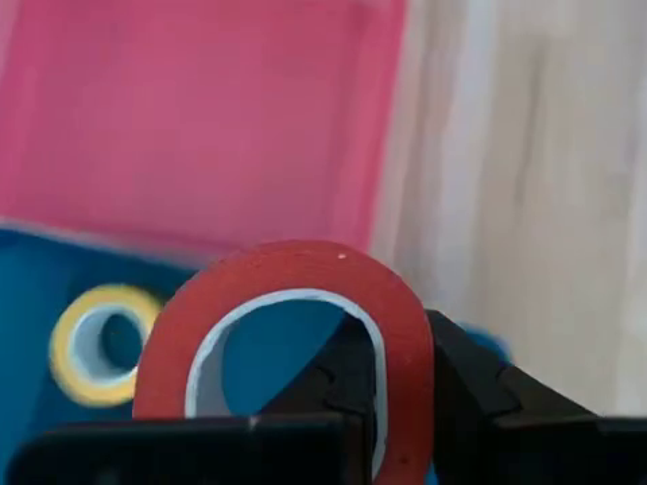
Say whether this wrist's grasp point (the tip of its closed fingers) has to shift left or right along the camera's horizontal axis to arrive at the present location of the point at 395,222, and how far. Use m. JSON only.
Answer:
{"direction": "right", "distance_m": 0.027}

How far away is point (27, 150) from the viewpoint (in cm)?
28.1

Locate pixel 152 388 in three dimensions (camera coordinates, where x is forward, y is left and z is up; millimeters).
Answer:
(86, 33, -28)

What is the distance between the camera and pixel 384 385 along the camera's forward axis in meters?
0.083

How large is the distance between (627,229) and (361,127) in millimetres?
177

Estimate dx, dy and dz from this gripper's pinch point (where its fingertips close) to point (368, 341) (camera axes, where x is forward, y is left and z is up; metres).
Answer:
(-0.023, 0.008, 0.001)

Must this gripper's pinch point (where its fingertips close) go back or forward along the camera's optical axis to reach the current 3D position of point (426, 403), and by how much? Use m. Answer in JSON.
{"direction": "back", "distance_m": 0.026}

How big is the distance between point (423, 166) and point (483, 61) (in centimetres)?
8.1

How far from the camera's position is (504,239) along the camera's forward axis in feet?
0.853

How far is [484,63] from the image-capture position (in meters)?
0.275

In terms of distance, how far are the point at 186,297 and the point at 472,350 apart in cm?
5.5

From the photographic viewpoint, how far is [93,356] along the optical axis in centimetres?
24.3

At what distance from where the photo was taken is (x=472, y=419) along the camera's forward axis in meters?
0.066

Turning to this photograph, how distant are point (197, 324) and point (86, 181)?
23.3 cm

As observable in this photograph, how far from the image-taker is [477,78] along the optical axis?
274 millimetres

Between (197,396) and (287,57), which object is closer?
(197,396)

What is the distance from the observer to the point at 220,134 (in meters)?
0.277

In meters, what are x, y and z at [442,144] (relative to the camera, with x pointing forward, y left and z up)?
(0.269, -0.075, 0.061)

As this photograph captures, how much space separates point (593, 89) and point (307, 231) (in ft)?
0.670

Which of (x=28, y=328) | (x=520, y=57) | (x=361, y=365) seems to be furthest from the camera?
(x=520, y=57)

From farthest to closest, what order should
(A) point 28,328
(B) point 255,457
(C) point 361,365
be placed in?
(A) point 28,328 > (C) point 361,365 > (B) point 255,457

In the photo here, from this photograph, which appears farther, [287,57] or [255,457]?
[287,57]

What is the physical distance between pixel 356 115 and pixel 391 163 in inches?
1.51

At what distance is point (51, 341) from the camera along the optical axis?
0.255 m

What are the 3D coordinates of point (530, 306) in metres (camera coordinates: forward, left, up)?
(0.254, -0.125, -0.039)

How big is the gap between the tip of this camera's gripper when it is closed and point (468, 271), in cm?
16.6

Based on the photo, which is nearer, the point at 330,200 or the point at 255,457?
the point at 255,457
